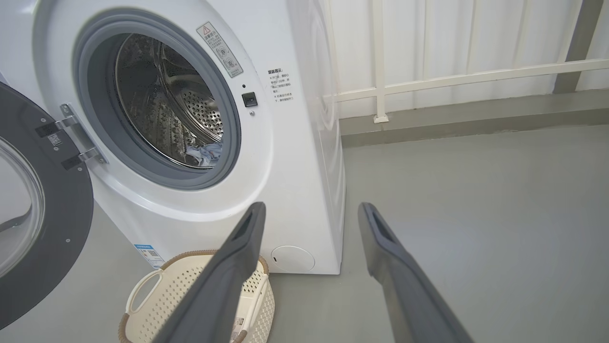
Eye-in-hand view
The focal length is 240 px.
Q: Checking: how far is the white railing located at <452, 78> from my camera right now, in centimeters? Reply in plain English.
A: The white railing located at <452, 78> sits 103.7 centimeters from the camera.
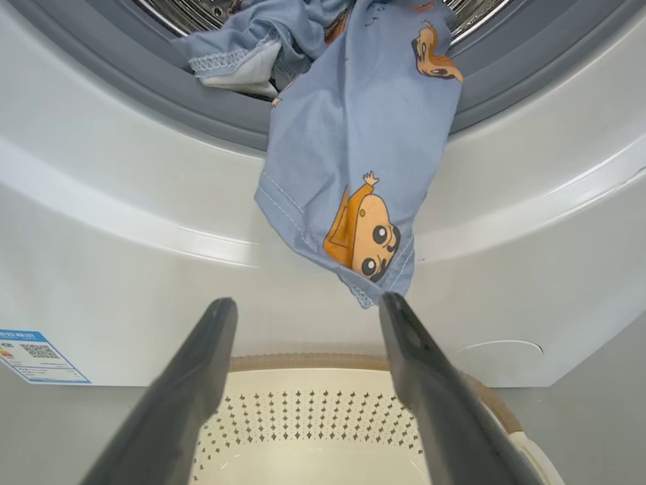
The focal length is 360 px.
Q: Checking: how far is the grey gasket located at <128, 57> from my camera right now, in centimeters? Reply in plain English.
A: The grey gasket located at <128, 57> sits 16.7 centimeters from the camera.
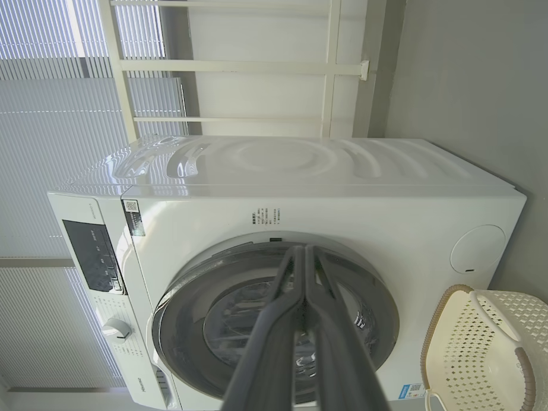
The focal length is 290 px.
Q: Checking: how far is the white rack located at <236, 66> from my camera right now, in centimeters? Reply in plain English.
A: The white rack located at <236, 66> sits 111.0 centimeters from the camera.
